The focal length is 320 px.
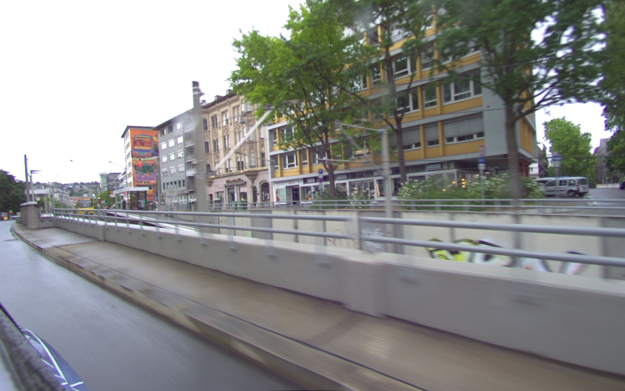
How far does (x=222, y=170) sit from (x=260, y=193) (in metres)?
9.96

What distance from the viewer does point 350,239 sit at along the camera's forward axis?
46.5ft

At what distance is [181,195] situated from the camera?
62.5 meters

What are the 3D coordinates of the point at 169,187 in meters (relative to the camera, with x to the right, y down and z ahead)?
(-24.68, -1.27, 58.05)

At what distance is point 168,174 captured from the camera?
66.2 meters

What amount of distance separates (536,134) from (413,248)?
34.0 metres

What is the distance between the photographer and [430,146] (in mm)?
28265

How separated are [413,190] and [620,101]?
36.3 meters

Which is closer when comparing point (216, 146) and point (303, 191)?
point (303, 191)

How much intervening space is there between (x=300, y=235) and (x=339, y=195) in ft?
46.2

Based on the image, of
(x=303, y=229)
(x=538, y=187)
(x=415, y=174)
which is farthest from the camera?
(x=415, y=174)

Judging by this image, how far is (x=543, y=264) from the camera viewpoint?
9.45 m

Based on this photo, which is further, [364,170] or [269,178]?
[269,178]

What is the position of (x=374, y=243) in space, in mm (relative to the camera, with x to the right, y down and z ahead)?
(2745, 1967, 13354)

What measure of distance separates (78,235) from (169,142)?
56794 mm

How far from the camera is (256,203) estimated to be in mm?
19219

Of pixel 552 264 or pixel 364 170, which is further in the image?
pixel 364 170

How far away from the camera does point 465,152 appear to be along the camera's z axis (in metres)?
26.2

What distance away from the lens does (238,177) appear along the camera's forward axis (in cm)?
4869

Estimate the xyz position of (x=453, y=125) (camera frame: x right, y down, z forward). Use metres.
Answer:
(12.01, -5.52, 26.81)

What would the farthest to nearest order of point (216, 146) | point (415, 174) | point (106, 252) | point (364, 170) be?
point (216, 146), point (364, 170), point (415, 174), point (106, 252)

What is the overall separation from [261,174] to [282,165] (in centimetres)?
433

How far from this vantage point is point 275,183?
42927 millimetres
